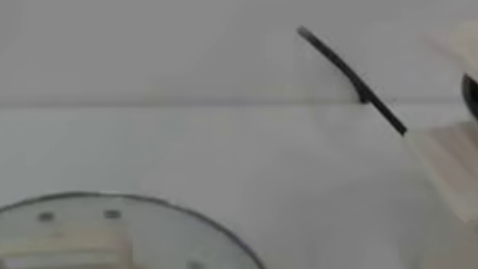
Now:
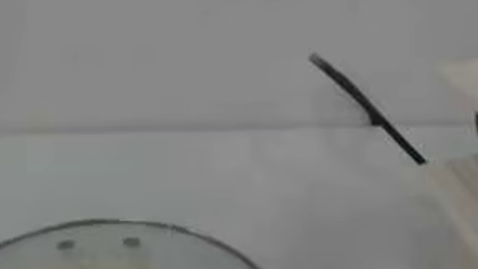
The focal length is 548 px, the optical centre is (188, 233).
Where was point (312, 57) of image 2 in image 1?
[300, 29]
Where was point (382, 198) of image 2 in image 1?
[369, 174]
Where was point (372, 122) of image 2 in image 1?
[361, 98]
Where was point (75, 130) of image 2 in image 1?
[58, 104]
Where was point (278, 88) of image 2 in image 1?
[265, 63]
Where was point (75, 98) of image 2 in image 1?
[58, 71]
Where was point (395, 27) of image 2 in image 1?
[385, 1]
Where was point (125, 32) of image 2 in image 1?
[109, 2]
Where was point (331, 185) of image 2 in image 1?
[317, 161]
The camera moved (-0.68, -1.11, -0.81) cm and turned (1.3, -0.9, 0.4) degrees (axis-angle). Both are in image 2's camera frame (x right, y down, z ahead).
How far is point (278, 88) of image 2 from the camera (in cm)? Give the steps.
Same point in image 1: (265, 63)
Lens distortion: small
Without the rotation = (265, 63) rotated by (-1.3, 0.9, -0.4) degrees = (272, 76)
Disparity in y = 76 - 88 = -12 px
Pixels from centre = 76 - 233 = -157 px
Depth = (focal length · move down - pixels from centre · move ahead) / disparity = (548 · (-1.11) - (-157) · (-0.81)) / (-12) = (-608.28 - 127.17) / (-12) = -735.45 / (-12) = 61.3 cm
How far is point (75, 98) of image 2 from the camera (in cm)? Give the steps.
Same point in image 1: (58, 71)
Lens distortion: small
Without the rotation = (58, 71) rotated by (-1.3, 0.9, -0.4) degrees = (67, 86)
Disparity in y = 86 - 98 = -12 px
Pixels from centre = 86 - 233 = -147 px
Depth = (focal length · move down - pixels from centre · move ahead) / disparity = (548 · (-1.11) - (-147) · (-0.81)) / (-12) = (-608.28 - 119.07) / (-12) = -727.35 / (-12) = 60.6 cm
